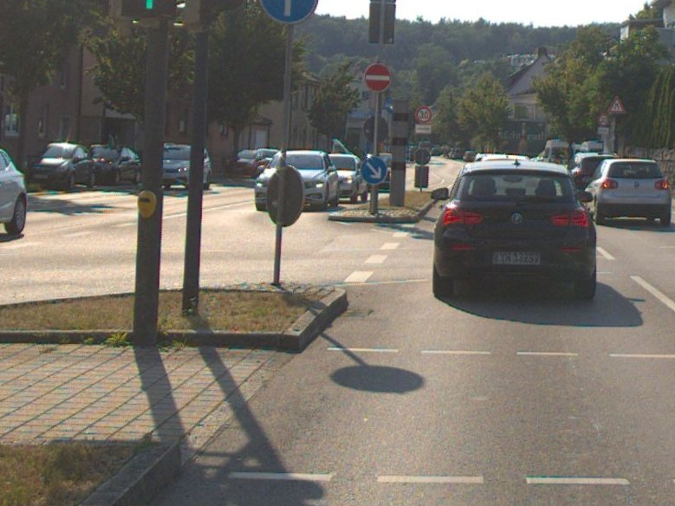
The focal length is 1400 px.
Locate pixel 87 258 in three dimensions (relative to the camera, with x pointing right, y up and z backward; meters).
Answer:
(-3.37, -0.05, -19.67)

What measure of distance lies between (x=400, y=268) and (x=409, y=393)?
32.6ft

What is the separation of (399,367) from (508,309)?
3.88 m

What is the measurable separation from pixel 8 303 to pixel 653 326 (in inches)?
229

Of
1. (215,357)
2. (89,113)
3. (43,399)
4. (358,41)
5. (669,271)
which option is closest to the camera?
(43,399)

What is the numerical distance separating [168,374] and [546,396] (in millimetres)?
2498

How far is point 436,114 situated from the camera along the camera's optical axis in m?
50.2

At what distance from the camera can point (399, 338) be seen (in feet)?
38.1

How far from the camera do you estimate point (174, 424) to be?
7.80 meters

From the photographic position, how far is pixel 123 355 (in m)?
10.5

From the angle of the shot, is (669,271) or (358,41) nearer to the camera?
(669,271)

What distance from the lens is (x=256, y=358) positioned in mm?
10405

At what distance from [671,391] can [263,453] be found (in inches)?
122

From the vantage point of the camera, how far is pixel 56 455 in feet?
21.2

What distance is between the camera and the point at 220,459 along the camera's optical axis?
711cm

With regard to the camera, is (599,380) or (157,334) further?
(157,334)

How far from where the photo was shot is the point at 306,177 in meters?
36.0

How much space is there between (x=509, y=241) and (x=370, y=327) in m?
2.25

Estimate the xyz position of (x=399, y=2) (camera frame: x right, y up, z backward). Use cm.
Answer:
(139, 546, -3180)

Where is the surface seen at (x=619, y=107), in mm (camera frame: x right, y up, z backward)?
(13247, 6509, -64781)

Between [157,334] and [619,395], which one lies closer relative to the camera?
[619,395]

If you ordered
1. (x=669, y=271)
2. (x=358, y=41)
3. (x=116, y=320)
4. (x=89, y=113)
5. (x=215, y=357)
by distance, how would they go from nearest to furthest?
1. (x=215, y=357)
2. (x=116, y=320)
3. (x=669, y=271)
4. (x=358, y=41)
5. (x=89, y=113)

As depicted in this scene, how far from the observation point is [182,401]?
8524 millimetres
